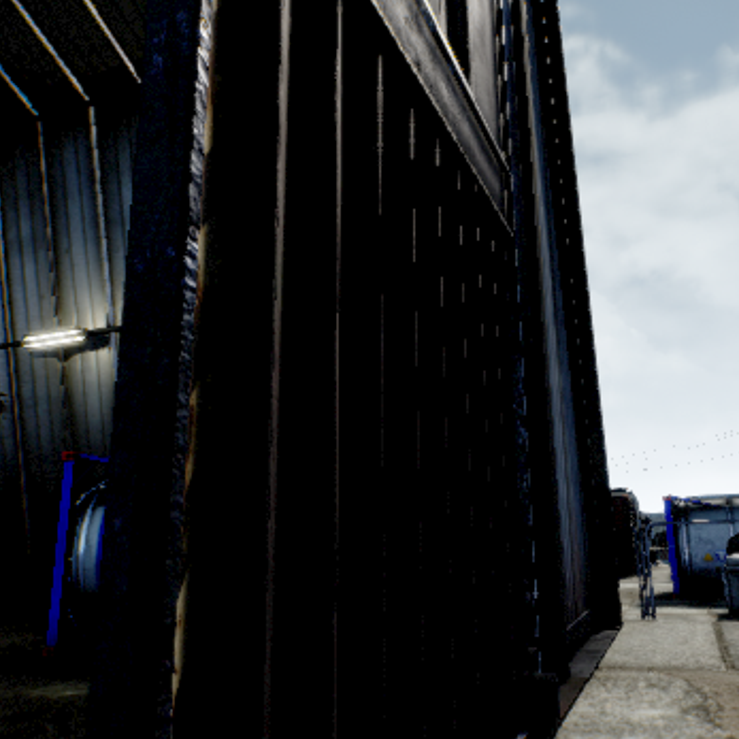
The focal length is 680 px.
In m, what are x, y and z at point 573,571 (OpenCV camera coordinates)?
(2.87, 2.80, 9.19)

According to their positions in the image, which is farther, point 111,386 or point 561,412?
point 111,386

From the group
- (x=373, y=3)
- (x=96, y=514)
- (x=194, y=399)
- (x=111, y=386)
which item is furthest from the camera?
(x=111, y=386)

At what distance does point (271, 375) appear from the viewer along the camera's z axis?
2.46m

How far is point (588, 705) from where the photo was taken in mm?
6095

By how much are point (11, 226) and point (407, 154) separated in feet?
49.8

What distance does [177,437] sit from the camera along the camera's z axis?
1926 millimetres

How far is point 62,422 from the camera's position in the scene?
634 inches

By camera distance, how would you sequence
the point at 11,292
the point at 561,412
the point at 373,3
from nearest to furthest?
the point at 373,3 < the point at 561,412 < the point at 11,292

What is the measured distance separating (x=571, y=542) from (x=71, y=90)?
13.9 metres

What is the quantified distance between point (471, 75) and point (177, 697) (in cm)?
534

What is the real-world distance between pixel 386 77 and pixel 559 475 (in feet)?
20.4

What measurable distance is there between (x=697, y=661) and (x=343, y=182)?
24.4 feet

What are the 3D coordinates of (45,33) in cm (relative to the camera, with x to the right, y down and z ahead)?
(-640, -679, 1456)

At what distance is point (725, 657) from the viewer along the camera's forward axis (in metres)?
7.96

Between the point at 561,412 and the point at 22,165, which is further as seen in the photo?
the point at 22,165

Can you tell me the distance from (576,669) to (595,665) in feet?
1.10

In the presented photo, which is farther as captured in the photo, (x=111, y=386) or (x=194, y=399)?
(x=111, y=386)

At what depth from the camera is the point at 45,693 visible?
8040 mm

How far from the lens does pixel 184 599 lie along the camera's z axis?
6.79 feet

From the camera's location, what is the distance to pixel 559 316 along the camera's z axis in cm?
1037

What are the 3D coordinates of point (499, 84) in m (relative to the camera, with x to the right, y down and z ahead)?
(1.37, -2.96, 6.93)

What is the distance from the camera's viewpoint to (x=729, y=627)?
33.6 ft
